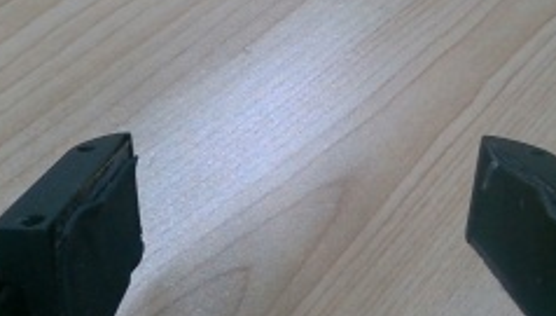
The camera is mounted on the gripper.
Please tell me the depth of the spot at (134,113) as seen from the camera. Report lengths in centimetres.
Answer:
around 15.0 cm
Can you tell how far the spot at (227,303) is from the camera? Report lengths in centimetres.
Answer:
around 12.8 cm
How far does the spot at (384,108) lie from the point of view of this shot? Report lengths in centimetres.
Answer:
around 16.4 cm
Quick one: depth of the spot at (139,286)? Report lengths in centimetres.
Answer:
around 12.7 cm
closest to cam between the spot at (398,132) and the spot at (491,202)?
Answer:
the spot at (491,202)
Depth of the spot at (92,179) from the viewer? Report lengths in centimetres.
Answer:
around 8.3 cm
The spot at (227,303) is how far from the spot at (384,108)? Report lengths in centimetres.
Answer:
around 7.9 cm
